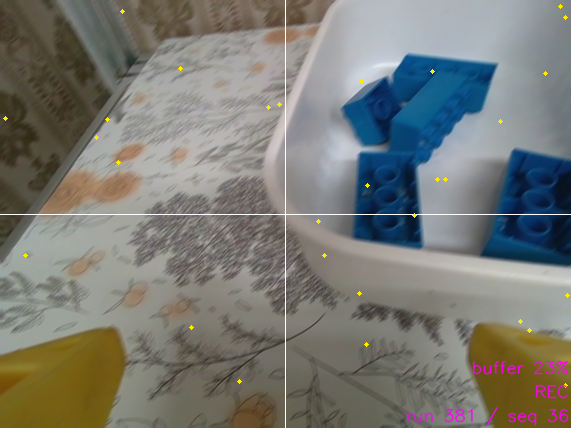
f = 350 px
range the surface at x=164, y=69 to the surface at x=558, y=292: 37.9cm
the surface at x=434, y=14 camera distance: 26.2cm
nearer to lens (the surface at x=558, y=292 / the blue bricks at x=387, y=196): The surface at x=558, y=292
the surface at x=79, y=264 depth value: 21.1cm
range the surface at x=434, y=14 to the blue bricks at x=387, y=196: 17.2cm
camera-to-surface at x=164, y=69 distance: 36.4cm
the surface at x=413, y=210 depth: 17.4cm
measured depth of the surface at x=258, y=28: 41.4cm
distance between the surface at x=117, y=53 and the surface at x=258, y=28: 17.6cm
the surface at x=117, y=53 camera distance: 42.3cm
